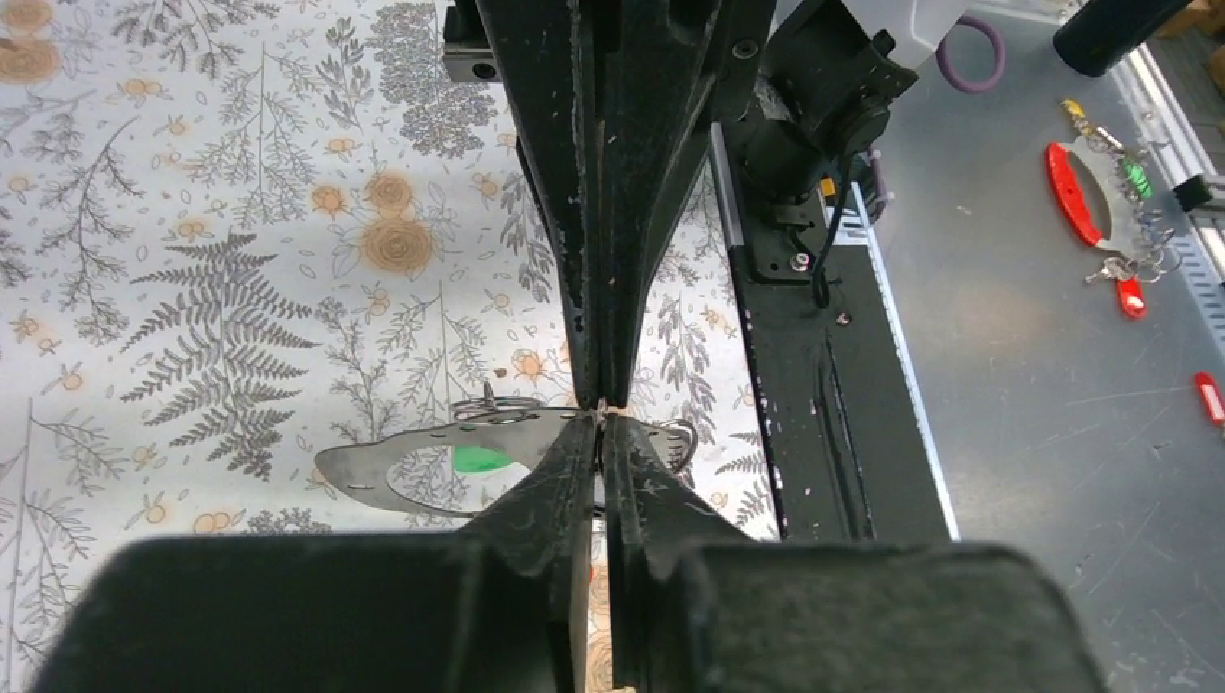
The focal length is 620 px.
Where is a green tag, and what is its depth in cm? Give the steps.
Position in the image: (474, 461)
Endpoints: (452, 459), (512, 459)
Span in pixels = 512 - 452 = 60 px
True span ≈ 3.4 cm
Depth = focal length × true span / span in pixels = 620 × 3.4 / 60 = 35.1 cm
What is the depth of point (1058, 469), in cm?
45.9
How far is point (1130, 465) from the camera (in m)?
0.478
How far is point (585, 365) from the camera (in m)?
0.131
